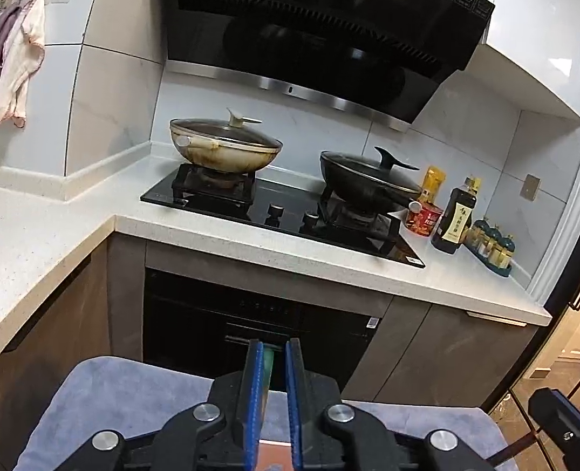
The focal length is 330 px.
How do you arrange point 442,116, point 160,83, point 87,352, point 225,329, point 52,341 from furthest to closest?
point 442,116 → point 160,83 → point 225,329 → point 87,352 → point 52,341

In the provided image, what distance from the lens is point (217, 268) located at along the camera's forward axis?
724 mm

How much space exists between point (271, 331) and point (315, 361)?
16.1 cm

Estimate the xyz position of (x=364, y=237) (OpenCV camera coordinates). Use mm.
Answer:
(211, 4, 927)

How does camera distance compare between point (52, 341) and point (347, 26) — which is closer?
point (52, 341)

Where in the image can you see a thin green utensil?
(269, 360)

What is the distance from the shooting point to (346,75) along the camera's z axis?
999 millimetres

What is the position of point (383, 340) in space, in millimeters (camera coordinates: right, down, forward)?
(253, 276, 834)

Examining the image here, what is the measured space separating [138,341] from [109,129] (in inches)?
23.32

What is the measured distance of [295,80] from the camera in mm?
1035

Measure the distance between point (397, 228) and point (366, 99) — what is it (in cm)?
46.5

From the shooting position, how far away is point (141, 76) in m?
0.884

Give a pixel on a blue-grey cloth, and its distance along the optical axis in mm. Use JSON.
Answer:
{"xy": [145, 397], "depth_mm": 355}

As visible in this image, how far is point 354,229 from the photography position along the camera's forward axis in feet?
3.122

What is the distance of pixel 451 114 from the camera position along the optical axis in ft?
3.843

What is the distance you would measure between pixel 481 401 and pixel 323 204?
3.169ft

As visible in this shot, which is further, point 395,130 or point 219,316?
point 395,130

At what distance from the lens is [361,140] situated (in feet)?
3.949

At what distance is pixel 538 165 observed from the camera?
3.398 feet
